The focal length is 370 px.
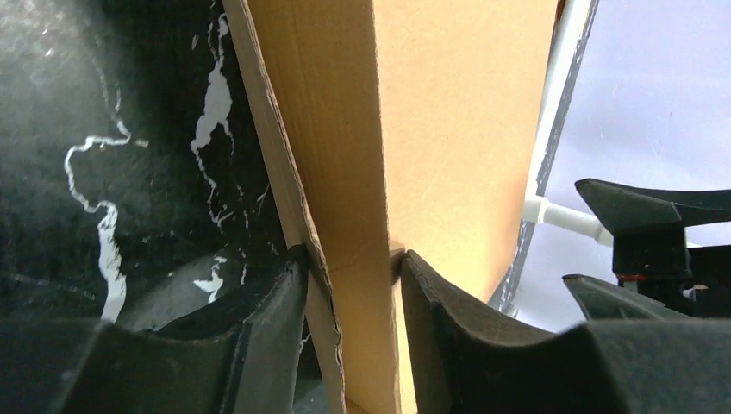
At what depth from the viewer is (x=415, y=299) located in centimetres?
11.4

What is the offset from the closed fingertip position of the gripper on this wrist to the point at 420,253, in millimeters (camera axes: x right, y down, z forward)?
(29, 0, 10)

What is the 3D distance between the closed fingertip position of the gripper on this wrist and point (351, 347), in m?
0.05

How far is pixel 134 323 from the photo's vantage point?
131mm

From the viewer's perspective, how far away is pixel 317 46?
0.11 meters

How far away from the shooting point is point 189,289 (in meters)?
0.15

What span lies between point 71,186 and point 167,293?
0.05 m

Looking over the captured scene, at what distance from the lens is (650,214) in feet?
0.96

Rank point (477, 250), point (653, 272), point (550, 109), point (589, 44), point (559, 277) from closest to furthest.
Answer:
point (477, 250) → point (653, 272) → point (550, 109) → point (589, 44) → point (559, 277)

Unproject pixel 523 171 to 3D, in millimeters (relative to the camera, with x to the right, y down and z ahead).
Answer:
(120, -29, 270)

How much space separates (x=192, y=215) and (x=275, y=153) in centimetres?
3.8

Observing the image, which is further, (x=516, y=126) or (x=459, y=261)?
(x=516, y=126)

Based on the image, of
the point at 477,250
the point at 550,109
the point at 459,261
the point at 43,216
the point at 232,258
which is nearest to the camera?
the point at 43,216

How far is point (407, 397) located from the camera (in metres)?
0.18

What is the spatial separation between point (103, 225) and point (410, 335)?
0.342 ft

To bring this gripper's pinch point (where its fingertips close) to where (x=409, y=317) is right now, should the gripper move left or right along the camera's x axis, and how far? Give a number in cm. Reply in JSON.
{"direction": "right", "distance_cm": 2.0}

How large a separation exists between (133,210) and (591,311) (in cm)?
28.1

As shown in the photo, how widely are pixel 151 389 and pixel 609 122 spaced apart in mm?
817

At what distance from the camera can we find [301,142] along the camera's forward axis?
12.9 cm

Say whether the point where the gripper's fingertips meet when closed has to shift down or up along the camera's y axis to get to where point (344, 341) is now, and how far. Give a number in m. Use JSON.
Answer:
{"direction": "down", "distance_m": 0.043}

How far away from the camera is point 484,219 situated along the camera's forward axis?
0.729 feet

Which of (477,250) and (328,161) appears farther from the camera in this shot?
(477,250)

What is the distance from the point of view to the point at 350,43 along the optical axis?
10.4cm

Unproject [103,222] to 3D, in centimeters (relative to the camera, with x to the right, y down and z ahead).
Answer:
(-7.9, 0.4, 11.4)

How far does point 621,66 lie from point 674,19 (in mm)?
92

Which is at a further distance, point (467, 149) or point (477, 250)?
point (477, 250)

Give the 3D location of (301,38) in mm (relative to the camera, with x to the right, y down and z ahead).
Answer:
(-17, -52, 111)
